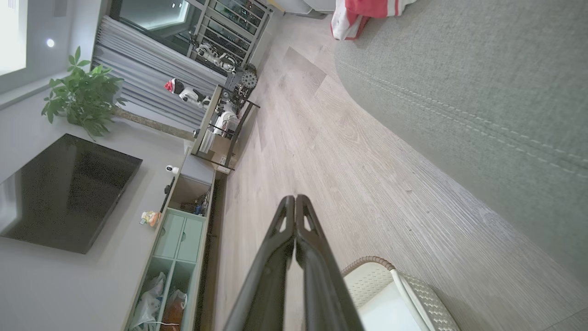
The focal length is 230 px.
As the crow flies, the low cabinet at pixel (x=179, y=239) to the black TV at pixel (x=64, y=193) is 1.17m.
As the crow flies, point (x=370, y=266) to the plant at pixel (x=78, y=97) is 4.08m.
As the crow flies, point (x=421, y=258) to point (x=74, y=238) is 2.31m.
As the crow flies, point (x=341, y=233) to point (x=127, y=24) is 4.38m.
